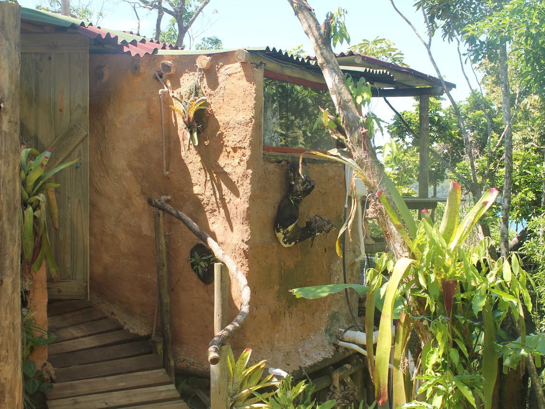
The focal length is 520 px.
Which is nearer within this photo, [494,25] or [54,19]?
[54,19]

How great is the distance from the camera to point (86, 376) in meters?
4.58

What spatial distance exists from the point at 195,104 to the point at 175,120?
0.44 m

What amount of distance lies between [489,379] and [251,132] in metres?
2.82

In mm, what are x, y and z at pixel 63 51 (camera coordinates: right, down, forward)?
(-1917, -1407, 4774)

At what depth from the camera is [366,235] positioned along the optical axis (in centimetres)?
656

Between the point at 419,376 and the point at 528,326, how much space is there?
498 centimetres

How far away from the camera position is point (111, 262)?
18.4 ft

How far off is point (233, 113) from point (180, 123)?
0.61m

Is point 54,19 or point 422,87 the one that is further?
point 422,87

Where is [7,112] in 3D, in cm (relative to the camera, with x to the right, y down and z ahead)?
(-161, -56, 318)

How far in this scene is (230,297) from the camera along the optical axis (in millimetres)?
4968

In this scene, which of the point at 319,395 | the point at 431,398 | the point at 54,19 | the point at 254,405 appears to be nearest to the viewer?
the point at 431,398

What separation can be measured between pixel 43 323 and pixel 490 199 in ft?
11.6

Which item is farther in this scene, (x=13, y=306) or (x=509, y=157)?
(x=509, y=157)

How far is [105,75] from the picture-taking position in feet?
17.8

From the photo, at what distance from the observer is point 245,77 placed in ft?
15.4

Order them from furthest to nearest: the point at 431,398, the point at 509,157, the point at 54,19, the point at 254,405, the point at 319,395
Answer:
the point at 509,157
the point at 319,395
the point at 54,19
the point at 254,405
the point at 431,398

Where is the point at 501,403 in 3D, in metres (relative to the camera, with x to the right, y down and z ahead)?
(2.43, 2.12, 5.45)

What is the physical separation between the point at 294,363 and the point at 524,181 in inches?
203

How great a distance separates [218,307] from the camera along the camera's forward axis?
3.39 meters

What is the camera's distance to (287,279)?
17.3 ft

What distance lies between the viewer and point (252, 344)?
16.3ft
